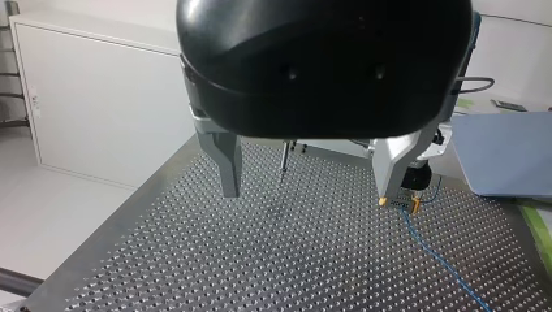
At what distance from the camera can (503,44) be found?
1.508m

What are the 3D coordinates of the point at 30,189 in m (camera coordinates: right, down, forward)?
(-1.191, 0.099, 1.891)

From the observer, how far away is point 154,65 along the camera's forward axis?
63.57 inches

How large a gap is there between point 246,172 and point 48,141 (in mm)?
1483

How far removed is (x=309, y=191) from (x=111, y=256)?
0.418 meters

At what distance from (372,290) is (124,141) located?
4.961 ft

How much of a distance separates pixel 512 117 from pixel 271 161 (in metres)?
0.801

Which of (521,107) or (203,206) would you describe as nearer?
(203,206)

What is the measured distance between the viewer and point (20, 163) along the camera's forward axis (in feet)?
6.732

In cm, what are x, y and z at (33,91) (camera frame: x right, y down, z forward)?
(-113.0, -35.1, 181.2)

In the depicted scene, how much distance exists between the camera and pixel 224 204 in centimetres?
77.8

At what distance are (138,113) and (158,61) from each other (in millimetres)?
271

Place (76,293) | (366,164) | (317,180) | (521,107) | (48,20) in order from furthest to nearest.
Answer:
(48,20) → (521,107) → (366,164) → (317,180) → (76,293)

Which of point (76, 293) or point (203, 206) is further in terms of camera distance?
point (203, 206)

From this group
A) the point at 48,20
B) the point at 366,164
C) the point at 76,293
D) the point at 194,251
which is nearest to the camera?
the point at 76,293

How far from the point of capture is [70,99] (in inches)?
70.24

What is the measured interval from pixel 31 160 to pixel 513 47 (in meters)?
2.300

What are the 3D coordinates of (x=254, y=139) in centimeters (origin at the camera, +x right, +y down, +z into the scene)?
(-6.8, -7.5, 103.7)

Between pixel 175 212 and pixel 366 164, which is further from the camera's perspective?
pixel 366 164

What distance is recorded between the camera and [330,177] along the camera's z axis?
0.930 metres

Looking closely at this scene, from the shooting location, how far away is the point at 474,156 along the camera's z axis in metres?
1.074

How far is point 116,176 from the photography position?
194.0cm

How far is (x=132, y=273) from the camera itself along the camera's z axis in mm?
596
